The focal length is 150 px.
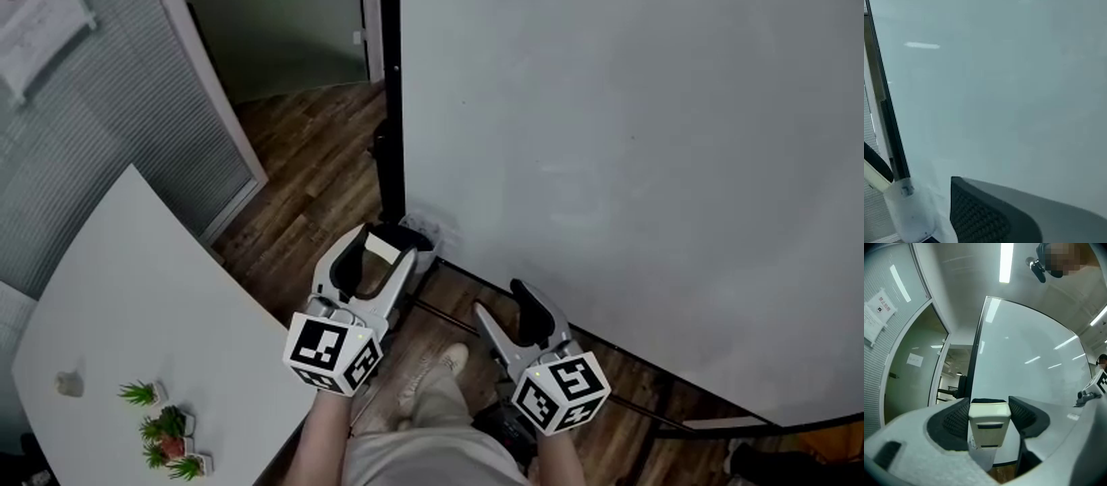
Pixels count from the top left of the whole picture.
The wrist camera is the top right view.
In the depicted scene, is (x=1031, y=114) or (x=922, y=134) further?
(x=922, y=134)

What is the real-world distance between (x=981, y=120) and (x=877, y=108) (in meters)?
1.255

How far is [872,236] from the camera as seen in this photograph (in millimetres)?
939

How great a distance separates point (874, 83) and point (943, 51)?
1.288 metres

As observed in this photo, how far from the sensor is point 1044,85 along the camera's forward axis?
0.120 m

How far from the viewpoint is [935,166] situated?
22.0 centimetres

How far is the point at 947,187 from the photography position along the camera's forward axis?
0.211 metres

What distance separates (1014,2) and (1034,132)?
0.101 meters

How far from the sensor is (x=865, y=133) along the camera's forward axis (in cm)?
96.3

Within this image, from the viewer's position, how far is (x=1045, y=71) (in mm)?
116

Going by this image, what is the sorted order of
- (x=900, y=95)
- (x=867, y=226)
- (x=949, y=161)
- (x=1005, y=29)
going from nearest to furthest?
(x=1005, y=29)
(x=949, y=161)
(x=900, y=95)
(x=867, y=226)

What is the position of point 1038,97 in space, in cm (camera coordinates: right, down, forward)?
(4.1, -1.7, 12.4)

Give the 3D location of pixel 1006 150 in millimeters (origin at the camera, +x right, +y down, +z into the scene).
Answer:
(20, 26, 150)

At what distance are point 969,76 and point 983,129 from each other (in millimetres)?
54

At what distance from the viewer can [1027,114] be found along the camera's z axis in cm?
13.2

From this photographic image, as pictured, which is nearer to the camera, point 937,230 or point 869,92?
point 937,230

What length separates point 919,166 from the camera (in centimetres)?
24.6
